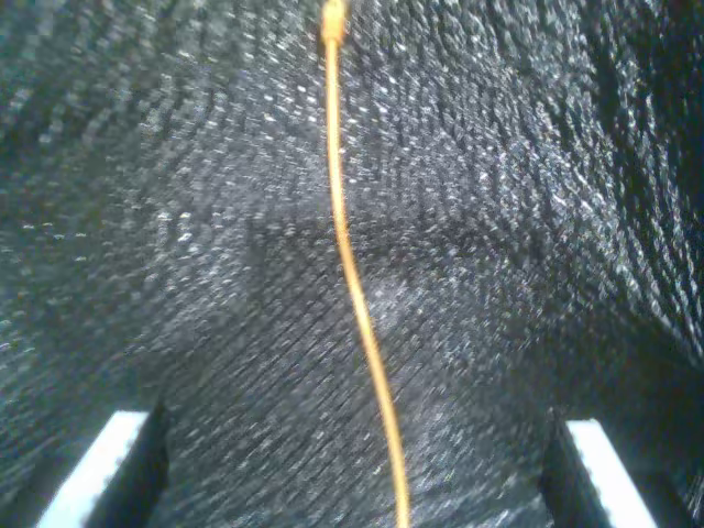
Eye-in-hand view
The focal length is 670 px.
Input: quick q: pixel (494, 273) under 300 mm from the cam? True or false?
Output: False.
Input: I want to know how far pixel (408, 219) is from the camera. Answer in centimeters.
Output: 39.8 cm.
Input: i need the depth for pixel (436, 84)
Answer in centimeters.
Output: 40.8 cm.
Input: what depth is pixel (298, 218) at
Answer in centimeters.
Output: 39.3 cm.
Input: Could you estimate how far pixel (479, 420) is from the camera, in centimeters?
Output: 38.3 cm.
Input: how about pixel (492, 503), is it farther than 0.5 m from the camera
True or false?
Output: False.
